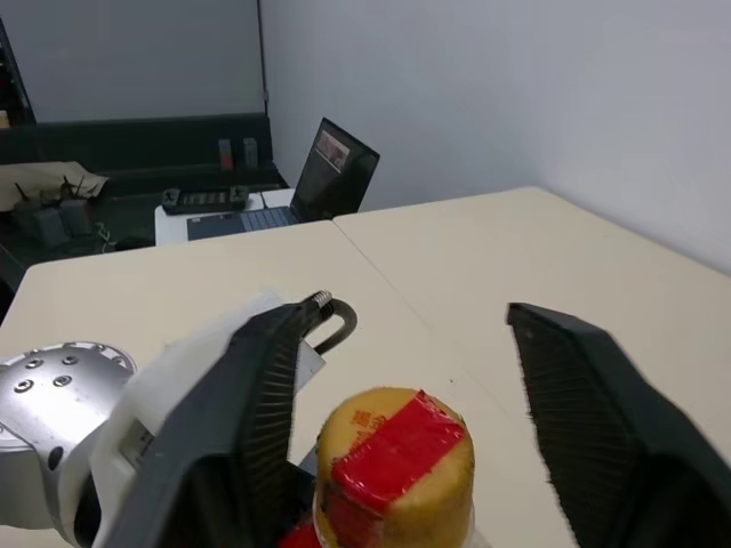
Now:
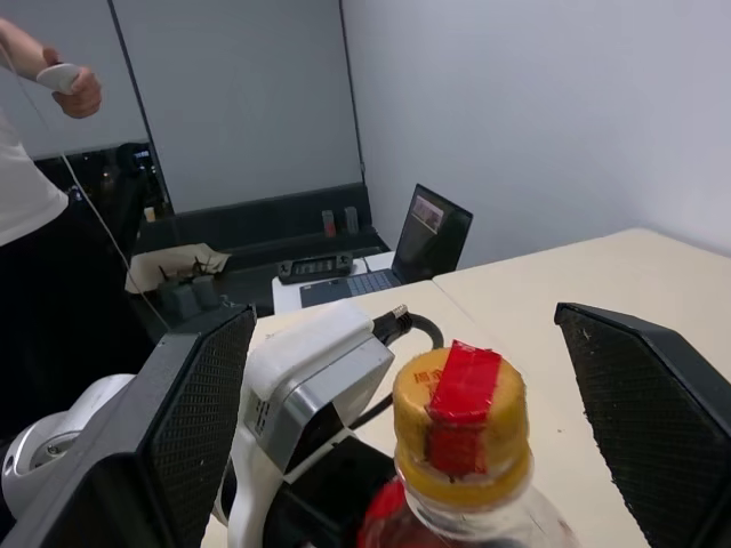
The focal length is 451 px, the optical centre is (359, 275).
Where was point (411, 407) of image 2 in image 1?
moved
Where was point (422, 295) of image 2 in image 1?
[322, 236]
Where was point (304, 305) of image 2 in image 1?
[190, 238]
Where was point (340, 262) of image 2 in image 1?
[235, 195]
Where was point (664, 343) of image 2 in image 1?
on the gripper
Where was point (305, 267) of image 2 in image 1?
[194, 198]
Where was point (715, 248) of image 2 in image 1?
[596, 211]
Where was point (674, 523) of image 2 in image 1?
on the gripper
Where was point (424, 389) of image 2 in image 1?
moved
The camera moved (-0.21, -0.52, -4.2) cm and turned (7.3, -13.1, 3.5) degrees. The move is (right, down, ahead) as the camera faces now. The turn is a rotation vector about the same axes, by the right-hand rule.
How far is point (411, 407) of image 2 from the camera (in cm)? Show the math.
Match in image 1: it moved, so can't triangulate
Estimated depth ≈ 8.8 cm
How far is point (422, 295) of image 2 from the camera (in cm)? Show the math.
Match in image 1: (322, 236)
Lens distortion: small
With the camera's turn undone = (322, 236) rotated by (-7.3, 13.1, -3.5) degrees = (425, 293)
Disparity in x = 425 - 422 = 3 px, too small to triangulate
Estimated depth ≈ 67.2 cm
